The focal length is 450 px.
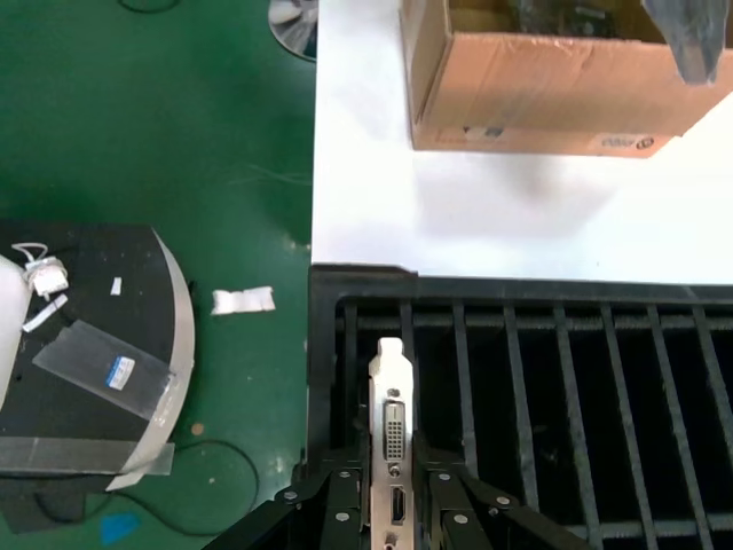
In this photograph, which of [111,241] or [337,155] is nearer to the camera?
[337,155]

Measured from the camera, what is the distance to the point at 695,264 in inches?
20.35

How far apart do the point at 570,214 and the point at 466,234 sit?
0.132 meters

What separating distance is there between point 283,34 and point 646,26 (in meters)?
1.278

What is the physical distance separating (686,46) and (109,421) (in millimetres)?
947

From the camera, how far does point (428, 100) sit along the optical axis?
1.501 ft

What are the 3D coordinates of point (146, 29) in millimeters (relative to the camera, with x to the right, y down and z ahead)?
(-750, -837, 1493)

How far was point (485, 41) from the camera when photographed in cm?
38.6

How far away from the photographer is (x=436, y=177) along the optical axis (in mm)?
522

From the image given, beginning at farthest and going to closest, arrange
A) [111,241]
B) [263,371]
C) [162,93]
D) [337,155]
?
[162,93], [263,371], [111,241], [337,155]

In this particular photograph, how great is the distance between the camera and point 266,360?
116.6cm

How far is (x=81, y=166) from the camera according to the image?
1298mm

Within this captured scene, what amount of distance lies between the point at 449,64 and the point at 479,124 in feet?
0.313

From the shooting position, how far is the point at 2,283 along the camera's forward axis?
2.599 feet

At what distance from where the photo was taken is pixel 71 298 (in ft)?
2.866

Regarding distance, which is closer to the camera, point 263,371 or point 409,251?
point 409,251

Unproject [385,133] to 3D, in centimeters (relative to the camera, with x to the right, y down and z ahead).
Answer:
(2.0, -17.2, 53.6)
